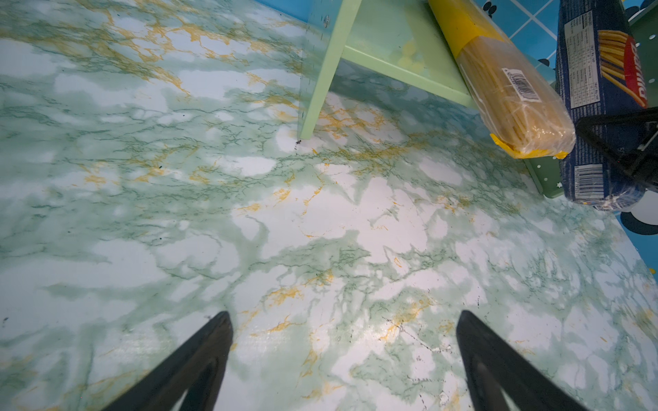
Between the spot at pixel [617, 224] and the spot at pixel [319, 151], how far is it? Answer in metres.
About 0.729 m apart.
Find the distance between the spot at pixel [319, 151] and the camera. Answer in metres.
I'd say 0.290 m.
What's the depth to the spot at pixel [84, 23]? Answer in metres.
Approximately 0.241 m.
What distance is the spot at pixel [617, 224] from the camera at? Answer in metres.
Estimated at 0.541 m.
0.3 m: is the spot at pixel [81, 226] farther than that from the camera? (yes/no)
No
